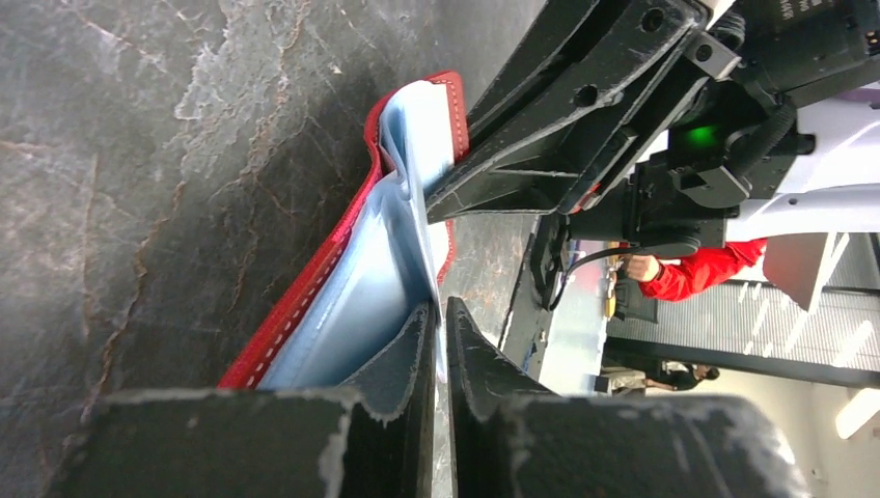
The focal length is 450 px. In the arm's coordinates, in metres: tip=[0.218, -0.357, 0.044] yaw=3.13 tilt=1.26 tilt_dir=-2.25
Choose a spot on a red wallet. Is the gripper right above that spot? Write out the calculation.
Red wallet: at (246, 372)
Going straight down, the gripper lands at: (353, 299)
Gap right in the image ≈ -0.067 m
Gap up in the image ≈ -0.006 m
Image right, in the arm's axes = (cos(yaw), sin(yaw)) = (cos(3.13), sin(3.13)) = (-1.000, 0.012)
Image up, in the arm's axes = (-sin(yaw), cos(yaw)) = (-0.012, -1.000)
Move = gap right × image right + gap up × image up = -0.067 × (-1.000, 0.012) + (-0.006) × (-0.012, -1.000) = (0.067, 0.005) m
Goal = tip + move = (0.218, -0.357) + (0.067, 0.005) = (0.285, -0.352) m
Length of the move = √(0.067² + 0.005²) = 0.067 m
Lined up (within 0.02 m)? 0.067 ≥ 0.02, so no
